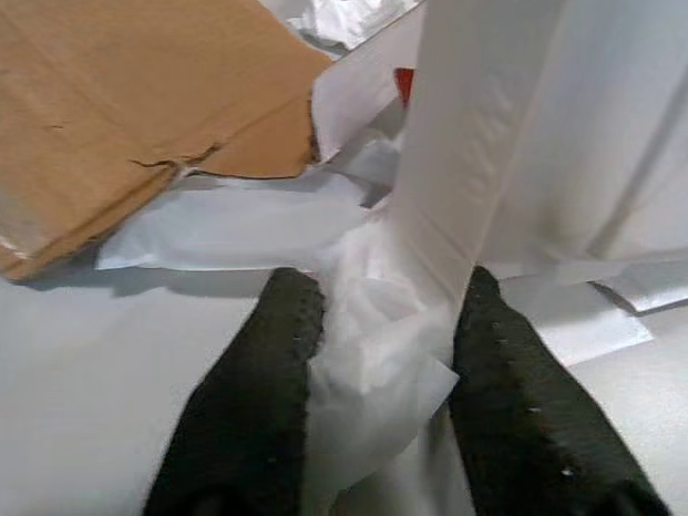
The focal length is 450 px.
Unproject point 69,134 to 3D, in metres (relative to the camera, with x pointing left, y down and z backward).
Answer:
(0.077, -0.035, -0.126)

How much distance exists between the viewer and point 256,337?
69 mm

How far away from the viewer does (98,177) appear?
0.118 meters

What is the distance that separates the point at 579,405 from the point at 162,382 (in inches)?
2.88

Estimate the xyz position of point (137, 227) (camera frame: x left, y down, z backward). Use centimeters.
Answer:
(5.0, -0.7, -11.0)

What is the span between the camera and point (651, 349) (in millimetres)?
103

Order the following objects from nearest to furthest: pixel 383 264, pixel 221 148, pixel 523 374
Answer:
pixel 523 374
pixel 383 264
pixel 221 148

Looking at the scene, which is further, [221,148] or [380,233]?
[221,148]

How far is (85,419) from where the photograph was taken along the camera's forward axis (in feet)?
0.278

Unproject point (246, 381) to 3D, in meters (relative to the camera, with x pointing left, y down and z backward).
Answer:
(0.013, 0.017, -0.062)

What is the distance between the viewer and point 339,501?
0.073 m

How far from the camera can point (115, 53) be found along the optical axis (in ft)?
0.489

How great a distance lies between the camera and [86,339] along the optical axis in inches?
3.75

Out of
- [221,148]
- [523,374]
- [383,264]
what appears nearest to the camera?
[523,374]

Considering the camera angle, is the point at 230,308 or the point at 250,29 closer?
the point at 230,308

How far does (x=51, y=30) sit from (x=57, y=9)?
10 millimetres

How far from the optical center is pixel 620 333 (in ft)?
0.351

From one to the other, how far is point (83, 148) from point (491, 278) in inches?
4.44

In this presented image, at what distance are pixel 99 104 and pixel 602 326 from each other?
0.154 meters

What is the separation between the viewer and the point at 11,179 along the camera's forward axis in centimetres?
10.9

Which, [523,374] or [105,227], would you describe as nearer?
[523,374]

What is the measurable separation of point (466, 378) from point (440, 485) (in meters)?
0.017

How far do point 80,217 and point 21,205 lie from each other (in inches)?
0.51
